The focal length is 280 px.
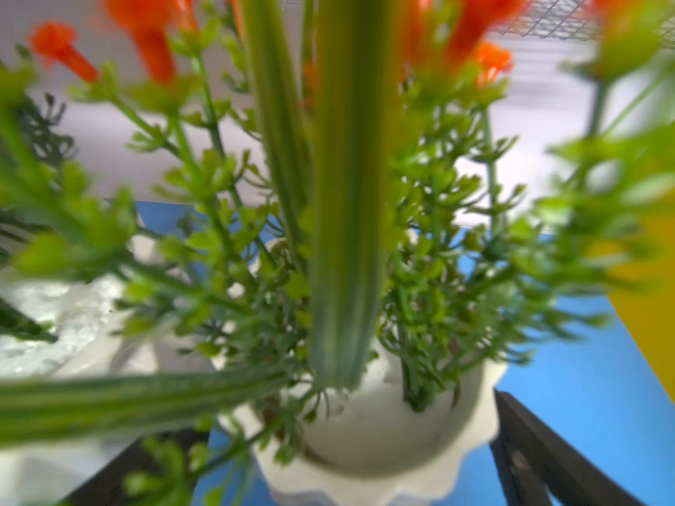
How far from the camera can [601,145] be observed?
0.182ft

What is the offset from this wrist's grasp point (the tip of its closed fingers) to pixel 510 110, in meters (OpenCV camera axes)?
(0.211, -0.213, 0.247)

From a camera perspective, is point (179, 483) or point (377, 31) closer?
point (377, 31)

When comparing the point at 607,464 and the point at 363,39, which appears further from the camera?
the point at 607,464

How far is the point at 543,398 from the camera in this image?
15.2cm

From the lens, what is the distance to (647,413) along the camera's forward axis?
0.491ft

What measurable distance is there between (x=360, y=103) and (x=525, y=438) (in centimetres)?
8.6

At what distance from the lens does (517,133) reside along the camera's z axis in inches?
14.31

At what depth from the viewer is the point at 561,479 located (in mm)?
62

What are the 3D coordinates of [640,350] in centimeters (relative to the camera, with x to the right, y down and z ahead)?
(18.5, 5.6, 17.1)

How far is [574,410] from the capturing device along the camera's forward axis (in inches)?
5.85

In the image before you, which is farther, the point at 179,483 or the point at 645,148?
the point at 179,483

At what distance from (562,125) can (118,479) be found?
0.489m

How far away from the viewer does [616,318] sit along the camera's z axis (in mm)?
184

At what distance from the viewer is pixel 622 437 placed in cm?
14.2

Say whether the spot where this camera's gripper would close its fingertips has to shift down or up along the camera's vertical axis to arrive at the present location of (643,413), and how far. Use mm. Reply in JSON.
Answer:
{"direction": "down", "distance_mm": 31}

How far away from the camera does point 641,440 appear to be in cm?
14.2

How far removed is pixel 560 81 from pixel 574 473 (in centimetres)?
40.4

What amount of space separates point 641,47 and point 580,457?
8.0cm

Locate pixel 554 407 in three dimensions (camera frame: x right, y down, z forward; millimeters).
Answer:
(114, 76, 149)

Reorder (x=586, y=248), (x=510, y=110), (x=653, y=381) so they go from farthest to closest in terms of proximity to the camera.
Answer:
(x=510, y=110)
(x=653, y=381)
(x=586, y=248)

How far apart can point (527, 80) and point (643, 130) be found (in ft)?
1.154

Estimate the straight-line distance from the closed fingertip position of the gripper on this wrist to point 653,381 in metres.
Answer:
0.191

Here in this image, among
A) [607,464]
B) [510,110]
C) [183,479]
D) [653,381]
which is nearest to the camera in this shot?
[183,479]

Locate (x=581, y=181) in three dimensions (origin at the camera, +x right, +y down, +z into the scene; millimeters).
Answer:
(52, -14, 59)

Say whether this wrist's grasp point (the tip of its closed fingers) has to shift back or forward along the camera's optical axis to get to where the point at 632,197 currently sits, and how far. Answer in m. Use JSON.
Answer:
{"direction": "back", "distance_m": 0.042}
